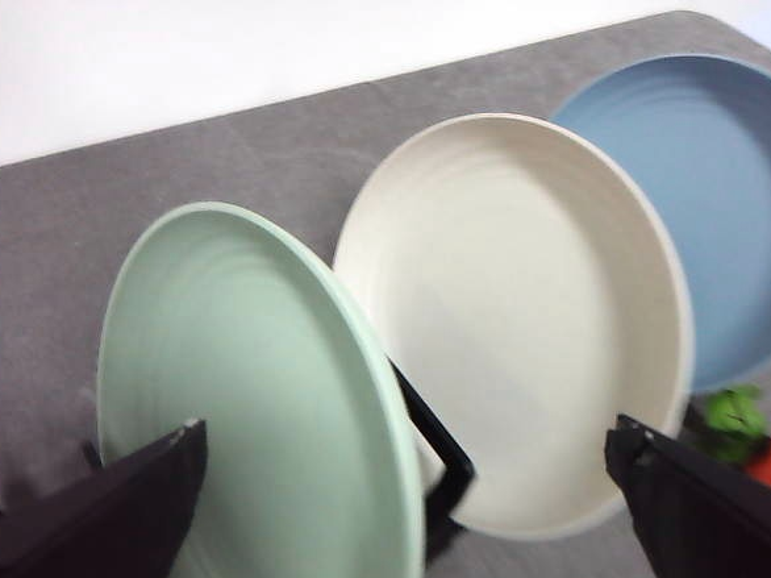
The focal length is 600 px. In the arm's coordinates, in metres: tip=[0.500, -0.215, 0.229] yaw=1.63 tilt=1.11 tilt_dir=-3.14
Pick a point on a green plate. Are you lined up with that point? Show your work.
Green plate: at (233, 329)
Spot straight below the gripper: (387, 556)
Gap right in the image ~ -0.066 m
Gap up in the image ~ 0.094 m
Image right, in the arm's axes = (cos(yaw), sin(yaw)) = (cos(1.63), sin(1.63)) = (-0.059, 0.998)
Image up, in the arm's axes = (-sin(yaw), cos(yaw)) = (-0.998, -0.059)
Move = gap right * image right + gap up * image up = -0.066 * (-0.059, 0.998) + 0.094 * (-0.998, -0.059) = (-0.090, -0.071) m
Target = tip + move = (0.500, -0.215) + (-0.090, -0.071) = (0.410, -0.286) m
Length of the move = sqrt((-0.090)**2 + (-0.071)**2) = 0.115 m
Lined up (within 0.02 m)? 0.115 >= 0.02, so no
